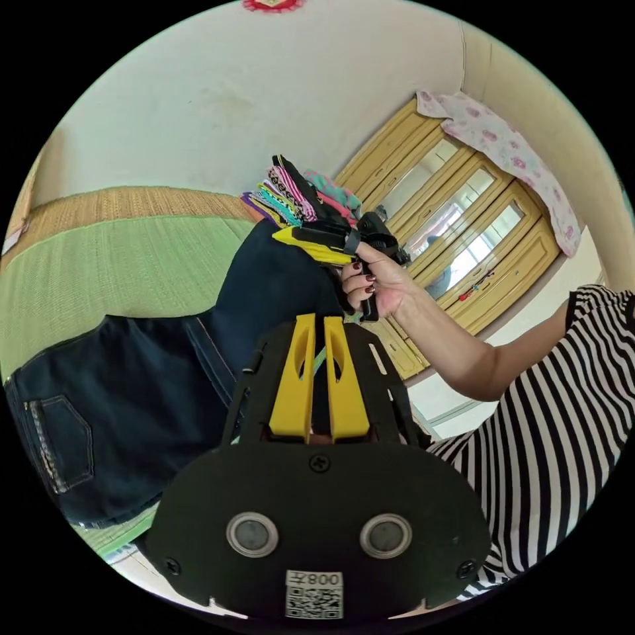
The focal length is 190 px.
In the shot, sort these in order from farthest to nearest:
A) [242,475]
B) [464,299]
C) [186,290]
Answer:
1. [464,299]
2. [186,290]
3. [242,475]

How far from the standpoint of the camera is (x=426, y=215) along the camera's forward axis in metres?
1.438

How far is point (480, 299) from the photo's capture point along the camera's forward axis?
1.472 metres

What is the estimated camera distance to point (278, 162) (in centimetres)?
87.9

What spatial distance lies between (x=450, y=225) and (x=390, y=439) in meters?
2.030

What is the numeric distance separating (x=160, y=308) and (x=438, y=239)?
6.783 ft

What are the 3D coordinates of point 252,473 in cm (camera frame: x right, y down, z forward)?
(-2.1, 4.6, 4.3)

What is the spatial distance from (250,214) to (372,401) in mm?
1275

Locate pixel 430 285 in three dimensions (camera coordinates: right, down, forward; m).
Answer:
(1.136, -0.387, 1.734)

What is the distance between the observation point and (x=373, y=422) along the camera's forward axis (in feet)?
0.208

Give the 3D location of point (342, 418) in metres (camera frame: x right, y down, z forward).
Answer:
(0.008, 0.037, 0.066)

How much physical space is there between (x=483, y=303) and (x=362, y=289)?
2.003m

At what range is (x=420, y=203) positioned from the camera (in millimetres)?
1409

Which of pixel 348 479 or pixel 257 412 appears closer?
pixel 348 479

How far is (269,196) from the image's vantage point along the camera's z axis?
0.975 metres

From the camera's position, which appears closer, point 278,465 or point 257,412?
point 278,465

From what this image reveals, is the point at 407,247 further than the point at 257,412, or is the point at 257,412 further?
the point at 407,247

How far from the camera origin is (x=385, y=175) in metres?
1.366

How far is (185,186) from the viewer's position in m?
0.734

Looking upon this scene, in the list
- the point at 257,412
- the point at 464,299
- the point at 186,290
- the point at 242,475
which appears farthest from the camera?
the point at 464,299

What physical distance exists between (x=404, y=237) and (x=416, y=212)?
0.281 meters

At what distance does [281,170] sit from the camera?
90.0 centimetres
